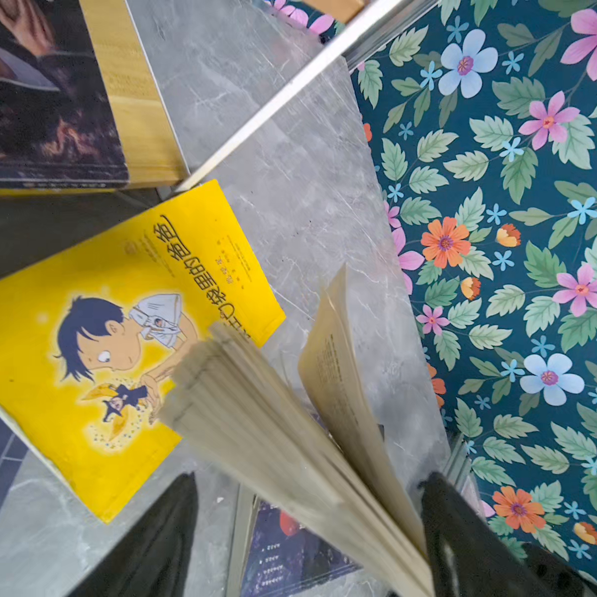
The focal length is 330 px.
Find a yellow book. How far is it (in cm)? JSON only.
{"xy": [68, 341], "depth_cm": 19.4}
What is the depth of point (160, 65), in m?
0.303
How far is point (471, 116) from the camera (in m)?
0.549
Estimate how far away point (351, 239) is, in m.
0.498
